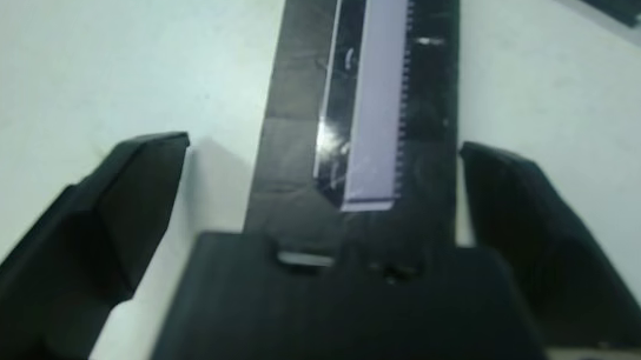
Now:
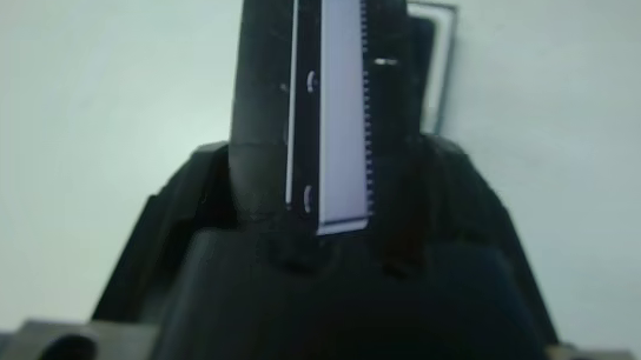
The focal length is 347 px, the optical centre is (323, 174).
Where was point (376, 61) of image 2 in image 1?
moved
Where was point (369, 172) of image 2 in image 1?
moved
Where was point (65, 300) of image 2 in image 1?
out of view
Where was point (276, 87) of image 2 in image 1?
moved
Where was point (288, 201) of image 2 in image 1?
moved
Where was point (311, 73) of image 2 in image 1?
moved
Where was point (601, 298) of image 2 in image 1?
out of view
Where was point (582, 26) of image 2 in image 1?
out of view
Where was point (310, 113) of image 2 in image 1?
moved
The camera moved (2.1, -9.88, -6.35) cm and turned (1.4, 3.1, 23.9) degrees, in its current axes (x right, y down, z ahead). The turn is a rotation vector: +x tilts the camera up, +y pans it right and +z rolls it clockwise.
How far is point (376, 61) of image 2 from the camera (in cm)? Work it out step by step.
Same point in image 1: it moved, so can't triangulate
Estimated depth ≈ 10.6 cm
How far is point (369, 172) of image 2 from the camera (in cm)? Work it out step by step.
Same point in image 1: it moved, so can't triangulate
Estimated depth ≈ 9.5 cm
